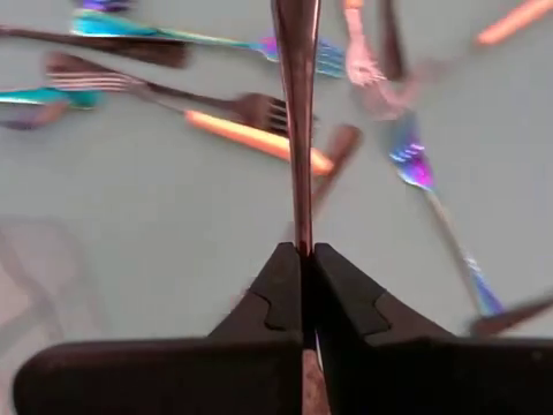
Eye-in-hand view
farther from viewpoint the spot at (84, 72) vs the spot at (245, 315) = spot at (84, 72)
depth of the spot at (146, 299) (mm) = 285
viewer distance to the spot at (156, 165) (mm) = 284
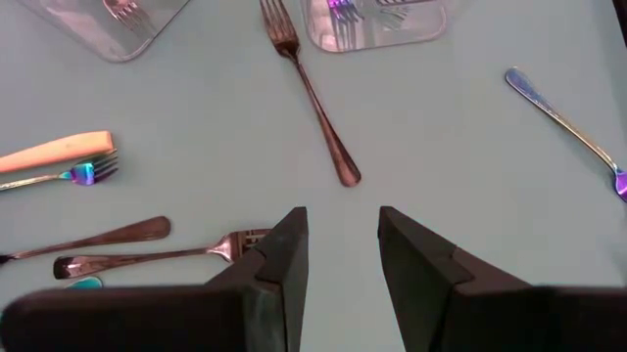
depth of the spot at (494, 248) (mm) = 284
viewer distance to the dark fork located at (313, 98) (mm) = 306
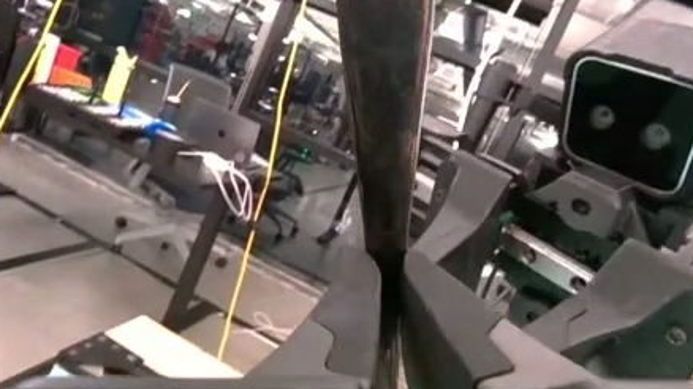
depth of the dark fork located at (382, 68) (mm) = 80
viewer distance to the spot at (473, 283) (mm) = 188
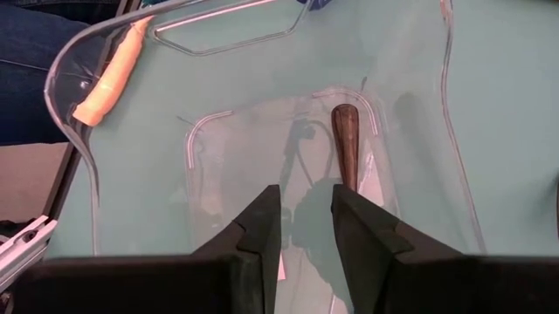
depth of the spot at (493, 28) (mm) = 199
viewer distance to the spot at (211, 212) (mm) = 216
